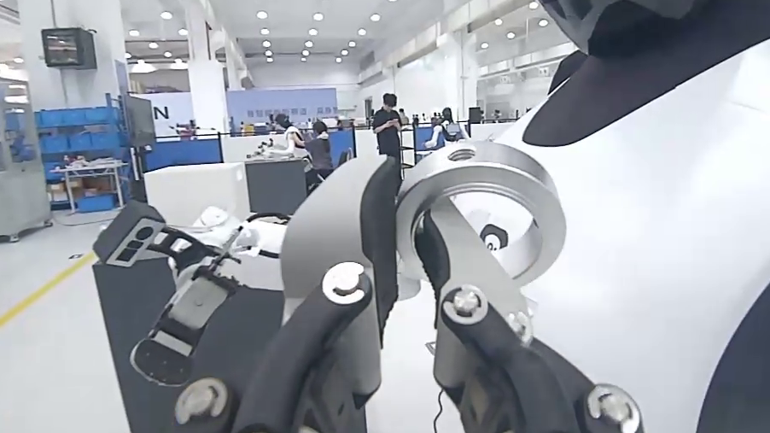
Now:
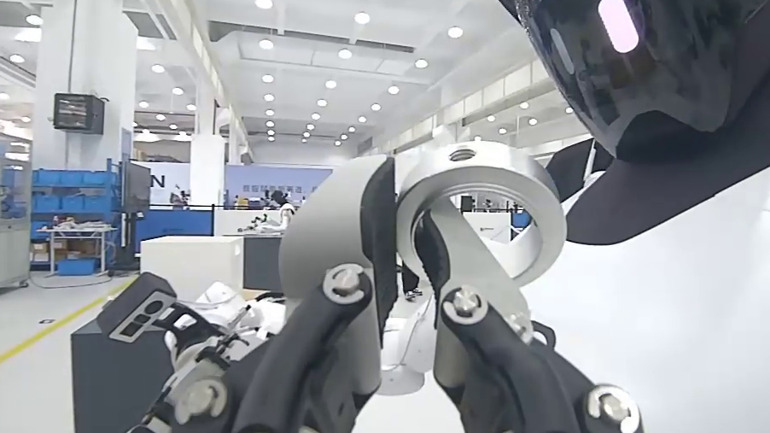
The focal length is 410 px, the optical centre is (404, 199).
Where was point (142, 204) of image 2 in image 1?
[149, 137]
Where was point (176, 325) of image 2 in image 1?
[173, 249]
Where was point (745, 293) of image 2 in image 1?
[693, 187]
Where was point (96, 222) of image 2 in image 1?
[106, 158]
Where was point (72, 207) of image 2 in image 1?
[81, 145]
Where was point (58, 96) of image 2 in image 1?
[45, 33]
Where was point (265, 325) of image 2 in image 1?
[260, 244]
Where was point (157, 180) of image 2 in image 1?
[160, 112]
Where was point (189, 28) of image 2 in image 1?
out of view
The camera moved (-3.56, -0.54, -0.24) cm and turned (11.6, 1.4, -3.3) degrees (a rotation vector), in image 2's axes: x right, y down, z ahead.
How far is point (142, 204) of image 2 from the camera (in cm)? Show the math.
In image 1: (149, 137)
Lens distortion: small
Corrected for the turn = (149, 137) rotated by (-11.6, -1.4, 3.3) degrees = (140, 205)
Shift in x = 140 - 142 = -2 px, too small to triangulate
Estimated depth ≈ 611.9 cm
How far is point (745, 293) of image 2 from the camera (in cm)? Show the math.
In image 1: (693, 187)
Lens distortion: too large to triangulate
Estimated depth ≈ 19.3 cm
